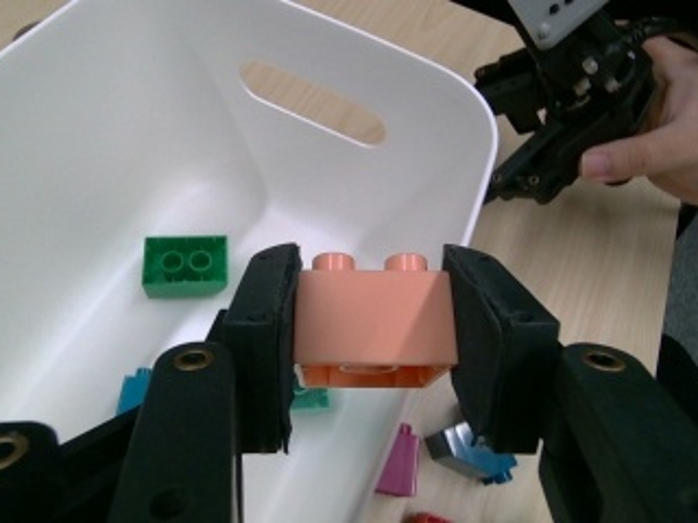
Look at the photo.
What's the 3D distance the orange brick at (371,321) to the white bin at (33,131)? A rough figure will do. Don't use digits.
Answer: Nineteen centimetres
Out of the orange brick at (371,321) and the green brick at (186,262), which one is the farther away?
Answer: The green brick
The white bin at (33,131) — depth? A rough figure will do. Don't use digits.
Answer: Twenty centimetres
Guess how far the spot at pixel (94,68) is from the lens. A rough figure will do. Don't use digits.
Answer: Twenty-one centimetres
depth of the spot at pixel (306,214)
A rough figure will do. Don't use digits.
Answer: Thirty-one centimetres
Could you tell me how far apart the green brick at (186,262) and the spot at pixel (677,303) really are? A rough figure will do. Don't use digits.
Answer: One hundred nineteen centimetres
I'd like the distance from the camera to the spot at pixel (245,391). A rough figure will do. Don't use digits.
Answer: Eight centimetres
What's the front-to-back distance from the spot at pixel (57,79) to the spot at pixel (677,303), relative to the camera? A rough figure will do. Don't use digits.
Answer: Ninety-one centimetres
